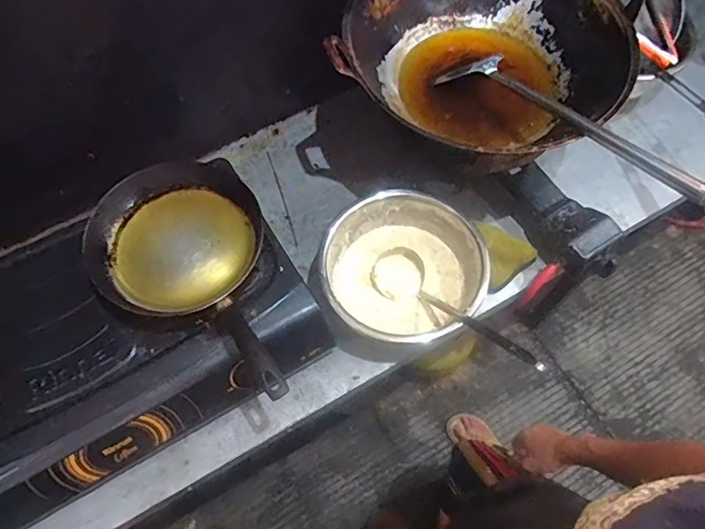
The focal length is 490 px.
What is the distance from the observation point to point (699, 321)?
1.46 meters

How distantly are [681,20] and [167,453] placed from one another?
1.22 metres

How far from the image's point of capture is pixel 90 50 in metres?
0.88

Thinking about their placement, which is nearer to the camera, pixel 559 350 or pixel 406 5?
pixel 406 5

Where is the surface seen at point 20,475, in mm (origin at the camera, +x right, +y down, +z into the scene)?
(-448, 288, 658)

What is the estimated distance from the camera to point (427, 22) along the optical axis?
3.170 feet

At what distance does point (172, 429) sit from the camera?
2.365 ft

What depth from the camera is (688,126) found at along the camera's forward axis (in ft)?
3.32

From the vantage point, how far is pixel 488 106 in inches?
34.75

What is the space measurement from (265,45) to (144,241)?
44.4 cm

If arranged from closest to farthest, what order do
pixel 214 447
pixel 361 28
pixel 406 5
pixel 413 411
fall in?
pixel 214 447 < pixel 361 28 < pixel 406 5 < pixel 413 411

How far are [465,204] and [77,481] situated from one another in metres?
0.80

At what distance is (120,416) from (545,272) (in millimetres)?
737

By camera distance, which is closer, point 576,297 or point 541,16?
point 541,16

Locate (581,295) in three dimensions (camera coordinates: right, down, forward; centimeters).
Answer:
(72.8, 10.5, 152.7)

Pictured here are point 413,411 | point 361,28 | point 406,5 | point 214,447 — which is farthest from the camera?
point 413,411

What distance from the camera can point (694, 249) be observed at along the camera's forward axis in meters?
1.56

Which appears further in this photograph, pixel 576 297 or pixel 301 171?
pixel 576 297

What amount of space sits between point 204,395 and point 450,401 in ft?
2.85

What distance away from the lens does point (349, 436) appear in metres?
1.36

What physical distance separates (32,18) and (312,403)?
0.75 m

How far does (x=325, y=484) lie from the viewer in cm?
130.3

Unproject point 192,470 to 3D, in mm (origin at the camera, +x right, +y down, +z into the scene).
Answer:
(-251, 326, 753)
